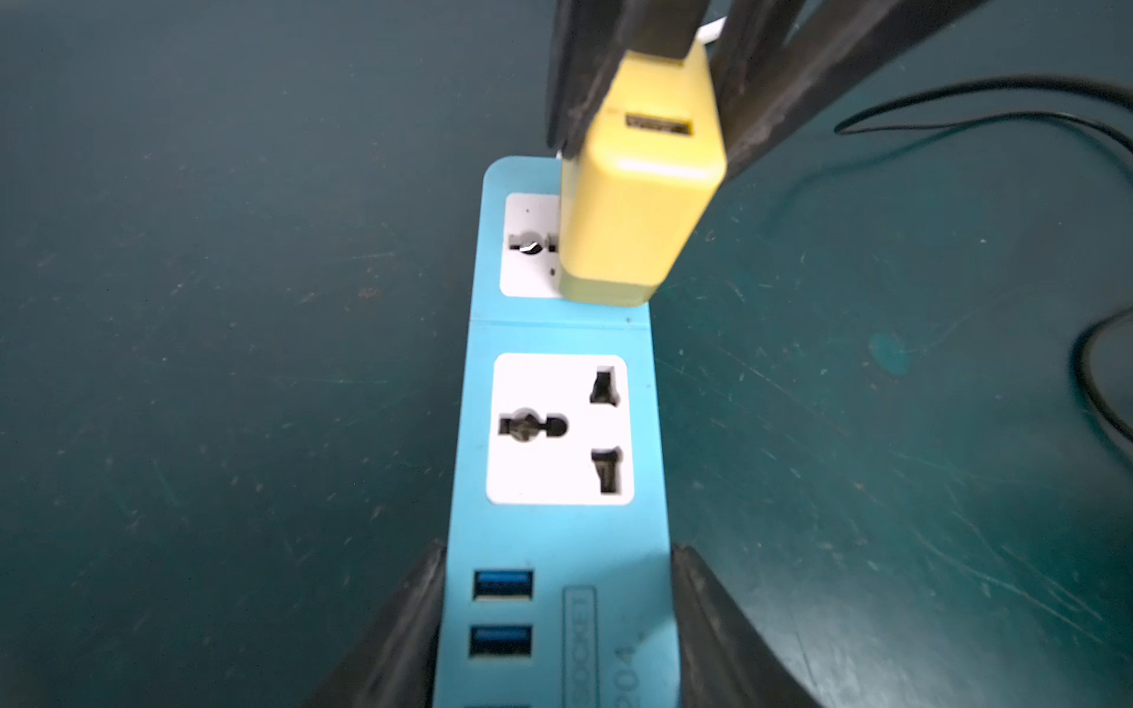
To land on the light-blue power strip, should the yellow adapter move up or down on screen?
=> down
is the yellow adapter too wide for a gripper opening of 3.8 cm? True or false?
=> false
